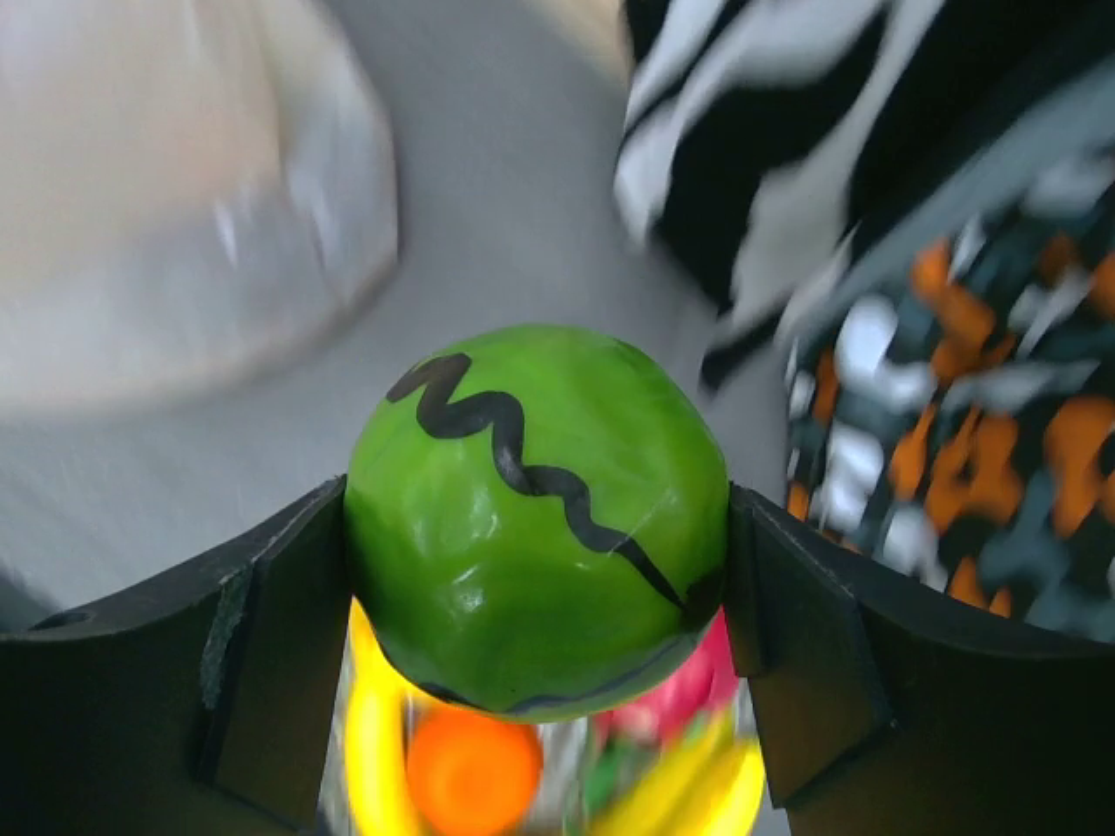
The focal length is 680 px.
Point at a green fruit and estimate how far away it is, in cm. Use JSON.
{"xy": [535, 500], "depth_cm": 10.7}
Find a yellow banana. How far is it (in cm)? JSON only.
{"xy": [648, 805], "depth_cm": 37.0}
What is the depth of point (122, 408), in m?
0.392
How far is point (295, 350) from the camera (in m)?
0.405
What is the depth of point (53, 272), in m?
0.384
